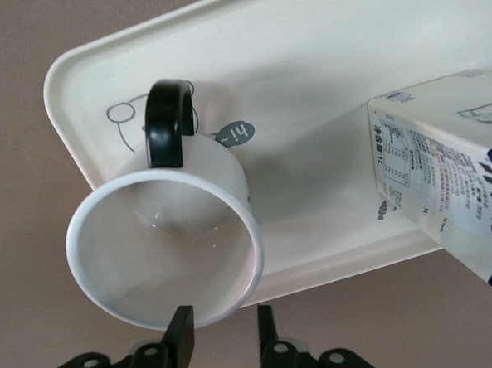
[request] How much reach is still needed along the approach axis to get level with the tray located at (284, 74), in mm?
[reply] around 53 mm
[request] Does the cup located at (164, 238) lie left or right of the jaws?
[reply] left
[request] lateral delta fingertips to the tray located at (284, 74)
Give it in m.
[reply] right 0.035 m
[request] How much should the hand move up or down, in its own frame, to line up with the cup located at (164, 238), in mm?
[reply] up 31 mm
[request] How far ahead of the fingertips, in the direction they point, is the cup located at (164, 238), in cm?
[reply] around 6.7 cm
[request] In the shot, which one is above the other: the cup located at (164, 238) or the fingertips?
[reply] the cup located at (164, 238)
